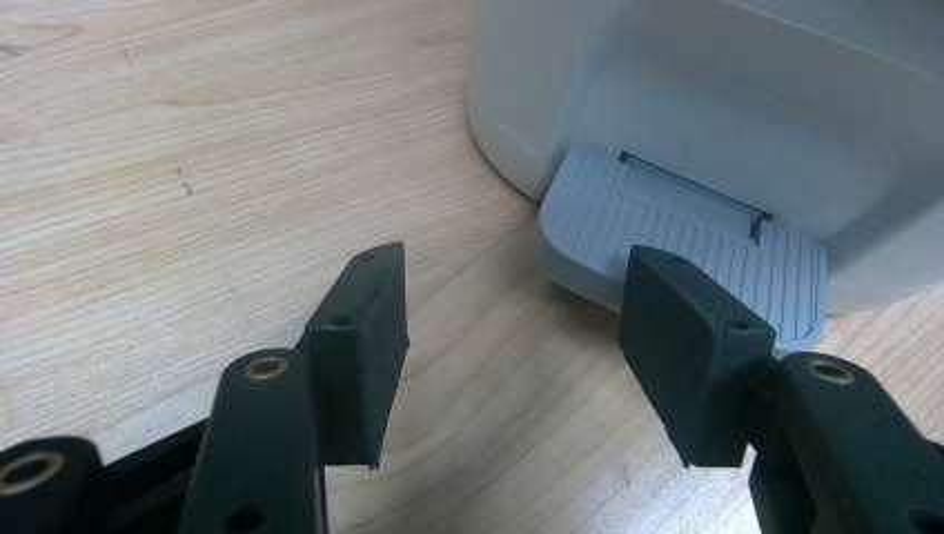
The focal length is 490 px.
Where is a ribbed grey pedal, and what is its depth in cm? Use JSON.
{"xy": [620, 205], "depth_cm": 11.8}
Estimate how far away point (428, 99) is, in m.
0.17
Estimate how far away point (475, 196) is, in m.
0.15
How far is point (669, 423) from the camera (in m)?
0.08
